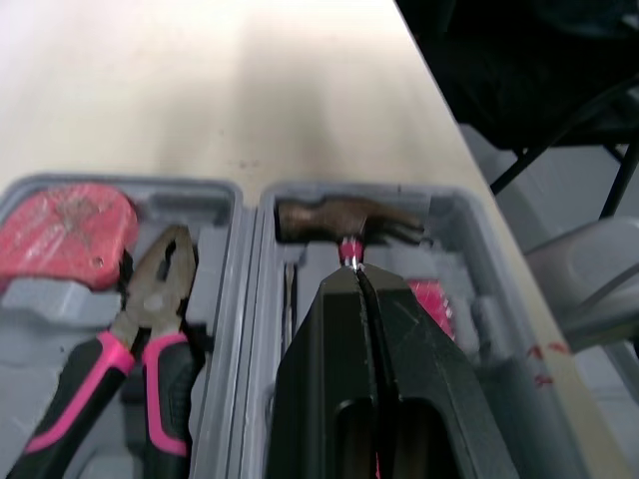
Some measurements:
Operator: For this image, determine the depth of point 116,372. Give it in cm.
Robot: 14.0 cm.
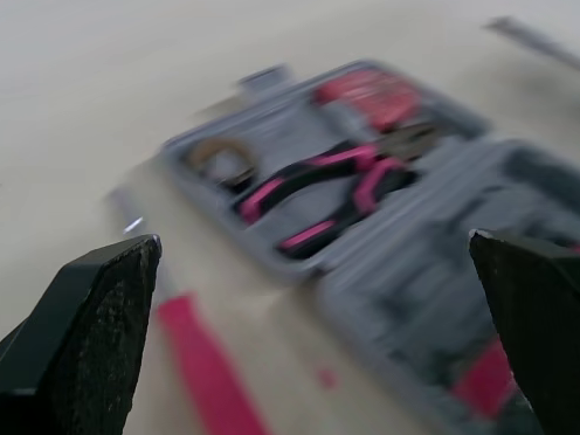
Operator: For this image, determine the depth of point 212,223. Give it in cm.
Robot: 23.1 cm.
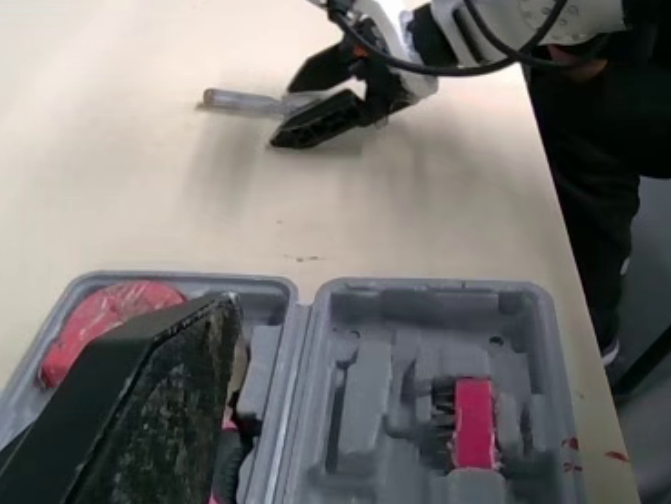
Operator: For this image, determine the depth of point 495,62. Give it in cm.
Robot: 42.3 cm.
